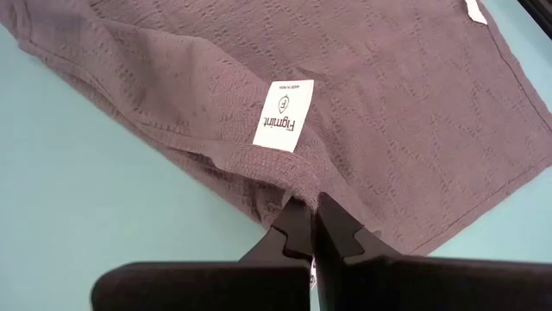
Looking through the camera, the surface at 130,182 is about 31.4 centimeters away.
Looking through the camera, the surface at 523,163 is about 35.4 centimeters away.
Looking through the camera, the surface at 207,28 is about 32.4 centimeters away.
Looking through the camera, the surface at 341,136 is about 33.2 centimeters away.
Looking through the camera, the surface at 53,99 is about 31.6 centimeters away.
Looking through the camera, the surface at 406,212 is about 33.2 centimeters away.
